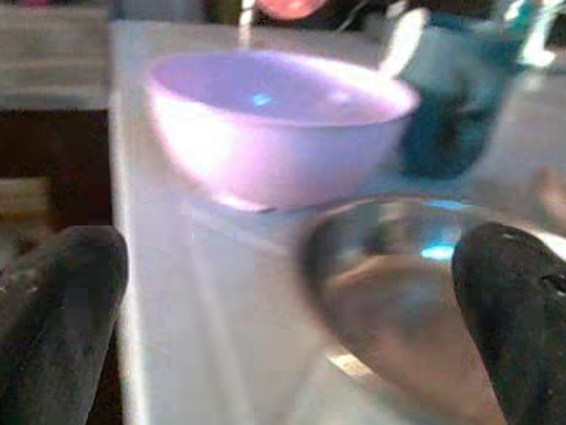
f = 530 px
Pixel (136, 402) is how far from the camera? Use a full sentence.
Answer: The z-distance from the camera to pixel (136, 402) is 172 millimeters.
distance from camera to pixel (475, 258)? Use a full sentence.
Answer: Along the camera's viewing axis, pixel (475, 258) is 95 millimeters out.
So is pixel (435, 110) further from the camera than 600 millimeters, would you say?
Answer: nope
camera to pixel (90, 381) distance pls
Use a full sentence.
Answer: The depth of pixel (90, 381) is 81 millimeters.
Which of pixel (469, 294) and pixel (411, 233) is at the greater distance from the camera? Use a full sentence.
Answer: In this photo, of pixel (469, 294) and pixel (411, 233), the more distant one is pixel (411, 233).
If I'm looking through this camera, how far away is pixel (206, 163)? Use a full sentence.
Answer: From the look of it, pixel (206, 163) is 256 millimeters from the camera.
How far apart, point to point, are pixel (206, 163) and pixel (136, 402)? Tell me briefly.
Answer: Straight-line distance, pixel (206, 163) to pixel (136, 402): 121 millimeters.
